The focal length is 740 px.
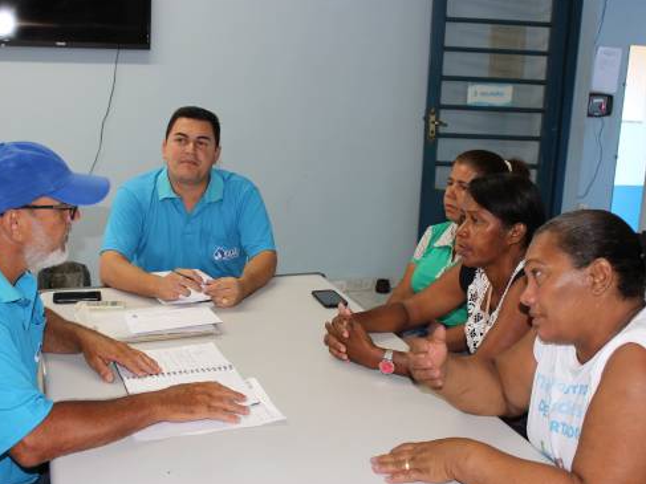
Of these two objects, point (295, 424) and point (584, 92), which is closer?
point (295, 424)

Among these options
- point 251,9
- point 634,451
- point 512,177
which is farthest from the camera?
point 251,9

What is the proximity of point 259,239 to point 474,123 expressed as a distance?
231 centimetres

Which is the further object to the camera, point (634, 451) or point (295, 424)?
point (295, 424)

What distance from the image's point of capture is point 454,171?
282cm

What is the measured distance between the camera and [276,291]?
2.59m

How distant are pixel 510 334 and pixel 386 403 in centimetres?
46

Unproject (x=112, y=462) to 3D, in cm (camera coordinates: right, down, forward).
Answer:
(-40, 42, 141)

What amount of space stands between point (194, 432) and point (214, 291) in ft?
2.92

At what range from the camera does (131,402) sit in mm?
1512

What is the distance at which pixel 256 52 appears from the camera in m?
4.22

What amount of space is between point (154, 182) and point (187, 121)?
27cm

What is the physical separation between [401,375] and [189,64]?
2787 millimetres

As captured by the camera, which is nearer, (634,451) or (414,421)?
(634,451)

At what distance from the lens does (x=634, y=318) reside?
1383mm

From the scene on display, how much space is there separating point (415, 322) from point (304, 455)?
104 centimetres

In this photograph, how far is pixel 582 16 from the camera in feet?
15.4

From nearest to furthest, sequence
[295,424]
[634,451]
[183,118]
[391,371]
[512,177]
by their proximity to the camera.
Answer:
[634,451], [295,424], [391,371], [512,177], [183,118]

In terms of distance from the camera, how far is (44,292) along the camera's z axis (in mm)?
2496

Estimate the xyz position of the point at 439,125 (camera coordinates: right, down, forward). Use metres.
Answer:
(0.72, -0.72, 4.56)

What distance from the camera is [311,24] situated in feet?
14.0

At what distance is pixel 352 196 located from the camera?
4.60 m

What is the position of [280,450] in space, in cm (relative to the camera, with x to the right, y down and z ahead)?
(-8, 41, 147)
